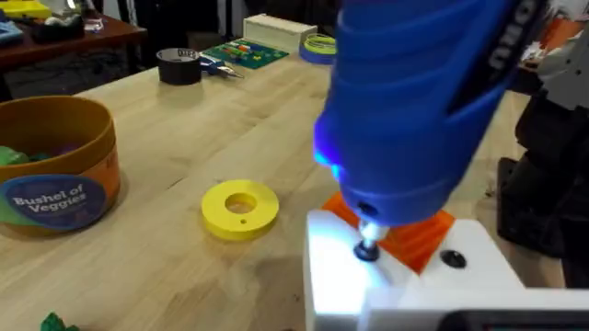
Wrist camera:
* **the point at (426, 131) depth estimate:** 95mm
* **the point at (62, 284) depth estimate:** 303mm
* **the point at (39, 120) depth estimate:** 384mm
